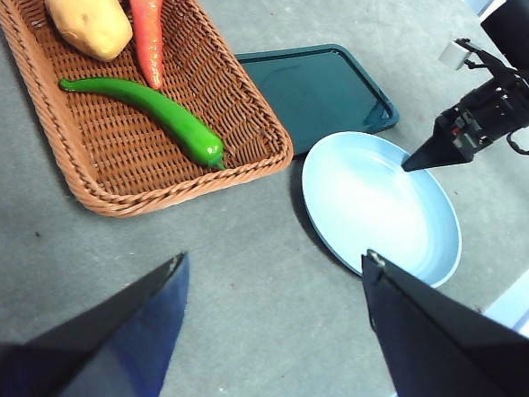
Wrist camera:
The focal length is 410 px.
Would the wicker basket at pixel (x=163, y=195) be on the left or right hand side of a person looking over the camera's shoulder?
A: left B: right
A
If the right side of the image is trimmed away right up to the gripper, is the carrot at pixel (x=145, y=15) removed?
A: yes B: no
B
